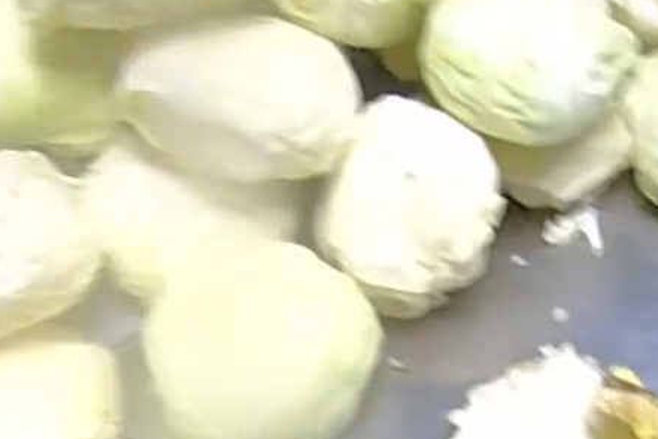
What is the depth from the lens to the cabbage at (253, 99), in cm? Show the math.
Edge pixels: (115, 99), (361, 99)
Real span across the line of sight ≈ 17.3 cm
Span in the image = 361 − 115 = 246 px
Focal length ≈ 930 px
Depth = focal length × real span / span in the image = 930 × 17.3 / 246 = 65.4 cm
